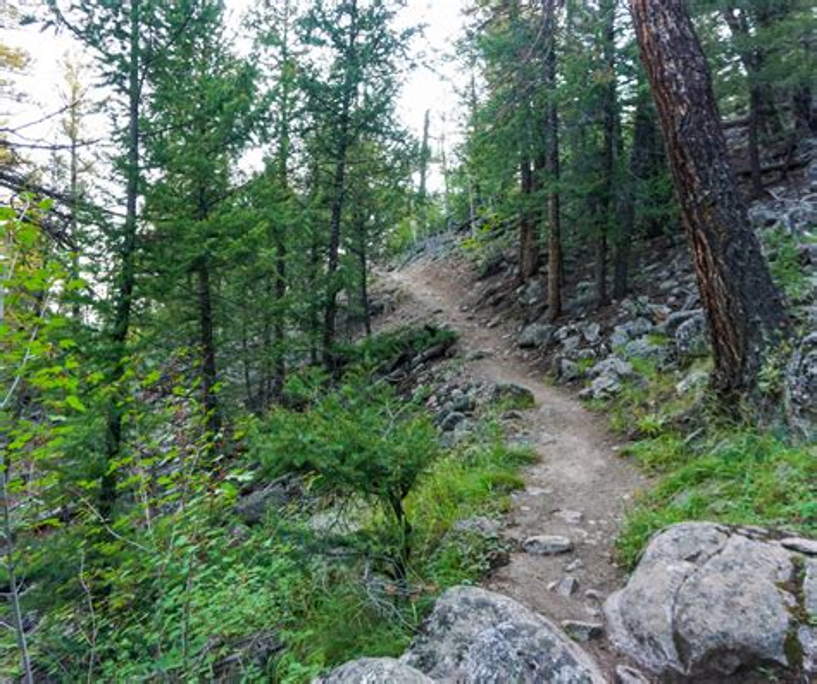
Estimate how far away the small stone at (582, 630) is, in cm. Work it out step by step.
Edge pixels: (562, 627), (604, 631)
Physical span ≈ 26.0 cm
Span in the image = √((604 − 562)² + (631 − 627)²) = 42 px
Focal length ≈ 510 px
Depth = focal length × physical span ÷ span in the image = 510 × 26.0 ÷ 42 = 315.7 cm
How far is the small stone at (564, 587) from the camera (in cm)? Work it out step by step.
Edge pixels: (574, 577), (559, 595)
Physical span ≈ 16.4 cm
Span in the image = √((574 − 559)² + (595 − 577)²) = 23 px
Depth = focal length × physical span ÷ span in the image = 510 × 16.4 ÷ 23 = 363.7 cm
